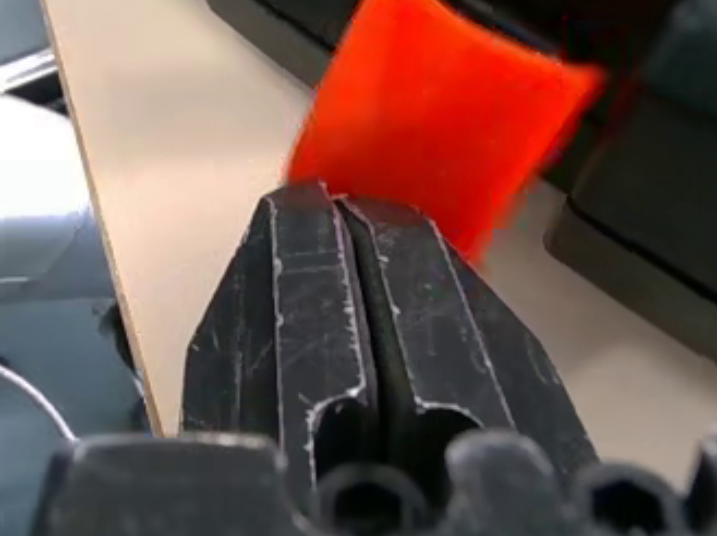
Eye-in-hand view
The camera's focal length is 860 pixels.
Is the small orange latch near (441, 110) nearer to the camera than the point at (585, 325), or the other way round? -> The small orange latch near (441, 110)
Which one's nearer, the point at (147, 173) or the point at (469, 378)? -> The point at (469, 378)
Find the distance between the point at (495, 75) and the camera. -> 0.092 m
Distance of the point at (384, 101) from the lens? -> 0.098 m
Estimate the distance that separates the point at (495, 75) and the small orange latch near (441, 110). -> 0.007 m
